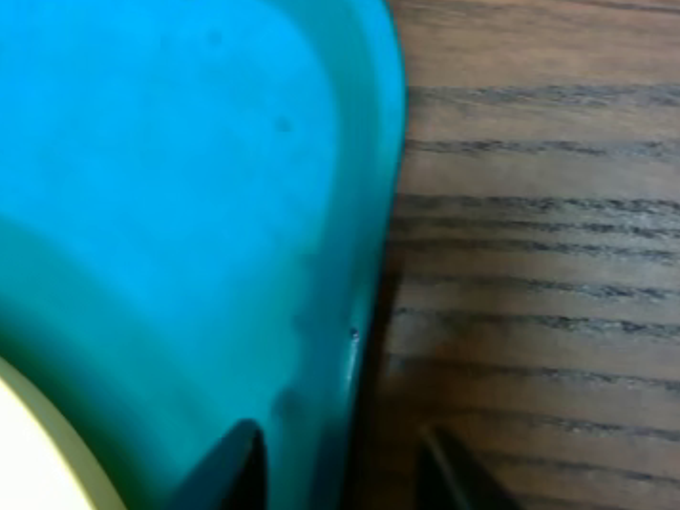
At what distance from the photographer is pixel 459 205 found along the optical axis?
114mm

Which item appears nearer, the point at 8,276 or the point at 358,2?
the point at 358,2

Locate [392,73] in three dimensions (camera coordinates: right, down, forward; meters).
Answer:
(0.009, -0.030, 0.100)

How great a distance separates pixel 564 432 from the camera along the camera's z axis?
0.107m

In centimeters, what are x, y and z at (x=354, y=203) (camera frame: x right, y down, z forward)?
(0.3, -0.9, 11.1)

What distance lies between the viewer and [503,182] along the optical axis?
113mm

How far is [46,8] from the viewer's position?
0.438ft

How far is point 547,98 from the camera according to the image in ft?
0.369

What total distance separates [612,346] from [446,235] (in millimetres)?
34

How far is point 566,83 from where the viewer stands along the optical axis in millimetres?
112

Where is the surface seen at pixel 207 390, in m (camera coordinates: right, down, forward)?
(-0.025, 0.025, 0.118)

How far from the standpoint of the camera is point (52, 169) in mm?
130

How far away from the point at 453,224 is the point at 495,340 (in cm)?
2.2

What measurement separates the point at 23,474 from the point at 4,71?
0.279 feet

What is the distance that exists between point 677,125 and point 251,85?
79 mm

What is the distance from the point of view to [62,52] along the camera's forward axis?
0.432 ft

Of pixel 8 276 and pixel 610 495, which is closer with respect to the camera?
pixel 610 495

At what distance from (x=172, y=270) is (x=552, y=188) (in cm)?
7.4

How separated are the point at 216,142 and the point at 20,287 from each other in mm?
51

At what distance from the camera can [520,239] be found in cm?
11.1
